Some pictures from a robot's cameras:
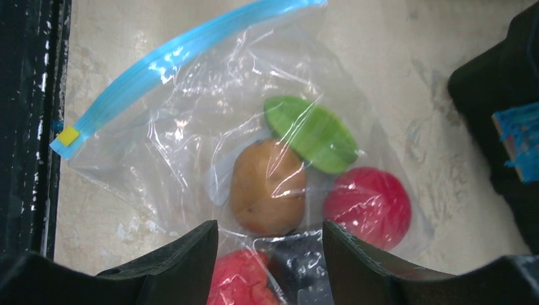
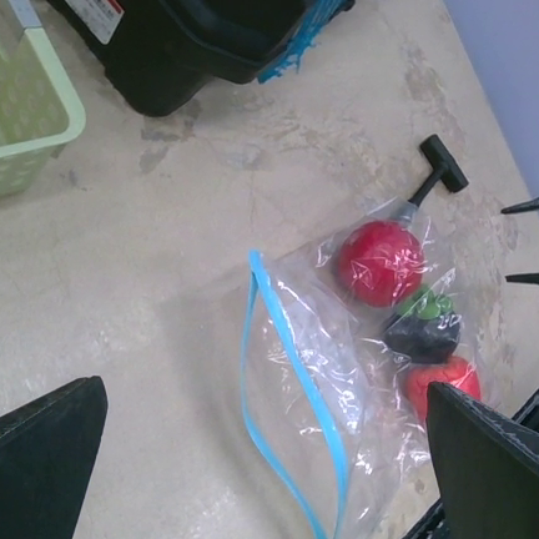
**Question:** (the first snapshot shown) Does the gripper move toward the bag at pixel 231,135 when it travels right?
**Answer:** No

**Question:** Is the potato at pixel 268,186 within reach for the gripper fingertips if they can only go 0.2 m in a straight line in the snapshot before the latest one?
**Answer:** Yes

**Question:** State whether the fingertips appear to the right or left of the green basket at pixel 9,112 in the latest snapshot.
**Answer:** right

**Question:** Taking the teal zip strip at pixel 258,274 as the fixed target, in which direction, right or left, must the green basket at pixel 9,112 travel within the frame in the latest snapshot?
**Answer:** right

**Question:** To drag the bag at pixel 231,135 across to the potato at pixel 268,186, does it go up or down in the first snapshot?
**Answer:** down

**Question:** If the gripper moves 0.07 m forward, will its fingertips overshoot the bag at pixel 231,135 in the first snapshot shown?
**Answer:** No

